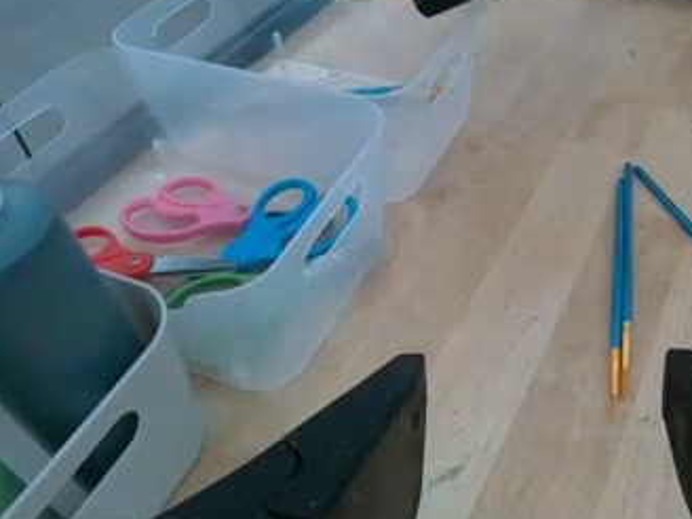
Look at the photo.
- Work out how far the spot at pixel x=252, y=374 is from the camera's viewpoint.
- 33.0 cm
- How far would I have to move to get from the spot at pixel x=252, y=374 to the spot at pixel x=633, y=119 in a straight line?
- 30.1 cm
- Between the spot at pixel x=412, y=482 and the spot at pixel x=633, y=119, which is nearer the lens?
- the spot at pixel x=412, y=482
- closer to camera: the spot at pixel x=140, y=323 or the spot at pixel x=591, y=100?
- the spot at pixel x=140, y=323
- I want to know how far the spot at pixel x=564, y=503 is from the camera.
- 27.3 cm
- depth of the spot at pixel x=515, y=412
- 30.6 cm
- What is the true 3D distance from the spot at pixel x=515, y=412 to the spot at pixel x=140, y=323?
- 16.4 cm
